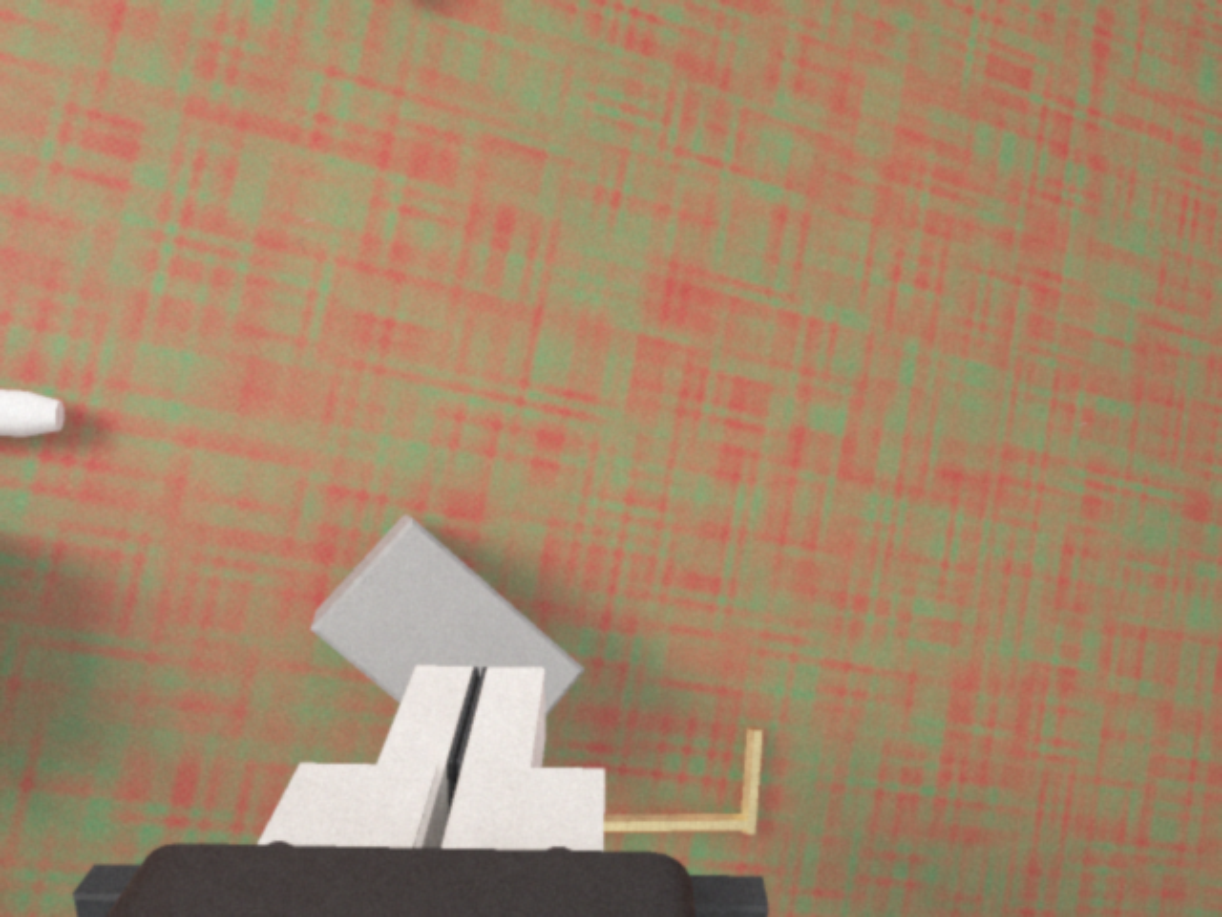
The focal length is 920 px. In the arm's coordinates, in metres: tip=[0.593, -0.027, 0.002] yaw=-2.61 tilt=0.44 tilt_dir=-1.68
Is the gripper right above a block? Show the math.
Block: pixel (432, 618)
Spot straight below the gripper: (455, 659)
Gap right in the image ≈ -0.005 m
Gap up in the image ≈ 0.010 m
Image right, in the arm's axes = (cos(yaw), sin(yaw)) = (cos(-2.61), sin(-2.61)) = (-0.862, -0.507)
Image up, in the arm's axes = (-sin(yaw), cos(yaw)) = (0.507, -0.862)
Move = gap right * image right + gap up * image up = -0.005 * (-0.862, -0.507) + 0.010 * (0.507, -0.862) = (0.009, -0.006) m
Goal = tip + move = (0.593, -0.027) + (0.009, -0.006) = (0.602, -0.033) m
Length of the move = sqrt(0.009^2 + (-0.006)^2) = 0.011 m
Lined up (within 0.02 m)? 0.011 < 0.02, so yes
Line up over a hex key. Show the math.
Hex key: pixel (703, 820)
Spot straight below the gripper: (455, 659)
Gap right in the image ≈ 0.073 m
Gap up in the image ≈ -0.052 m
Image right, in the arm's axes = (cos(yaw), sin(yaw)) = (cos(-2.61), sin(-2.61)) = (-0.862, -0.507)
Image up, in the arm's axes = (-sin(yaw), cos(yaw)) = (0.507, -0.862)
Move = gap right * image right + gap up * image up = 0.073 * (-0.862, -0.507) + (-0.052) * (0.507, -0.862) = (-0.089, 0.008) m
Goal = tip + move = (0.593, -0.027) + (-0.089, 0.008) = (0.504, -0.019) m
Length of the move = sqrt((-0.089)^2 + 0.008^2) = 0.089 m
Lined up already (within 0.02 m)? 0.089 >= 0.02, so no
